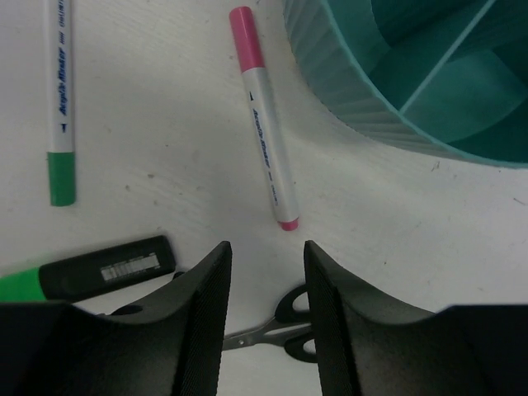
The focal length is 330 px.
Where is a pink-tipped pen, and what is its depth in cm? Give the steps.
Location: (266, 143)
Endpoints: (253, 121), (276, 116)
Size in the image = √((276 − 253)² + (121 − 116)²) = 24 px
Physical size ≈ 1.3 cm
Depth = focal length × physical size ÷ size in the image = 330 × 1.3 ÷ 24 = 17.9 cm
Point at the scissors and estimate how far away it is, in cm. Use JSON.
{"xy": [280, 327], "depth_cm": 21.2}
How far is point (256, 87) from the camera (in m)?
0.175
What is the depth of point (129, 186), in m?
0.188
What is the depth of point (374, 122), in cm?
11.8
